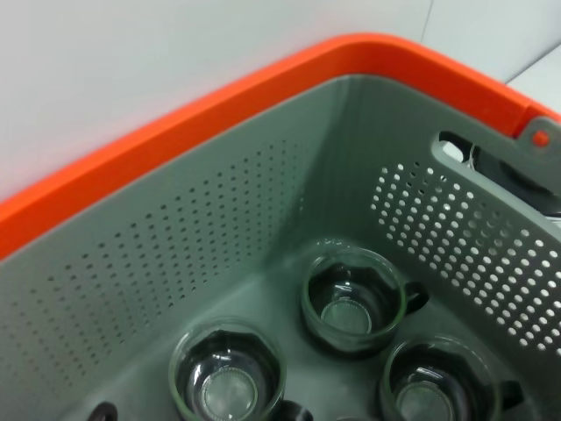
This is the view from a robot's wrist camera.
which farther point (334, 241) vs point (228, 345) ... point (334, 241)
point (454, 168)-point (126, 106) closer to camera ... point (126, 106)
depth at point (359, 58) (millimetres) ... 332
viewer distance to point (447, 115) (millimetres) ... 328
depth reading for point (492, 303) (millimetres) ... 386
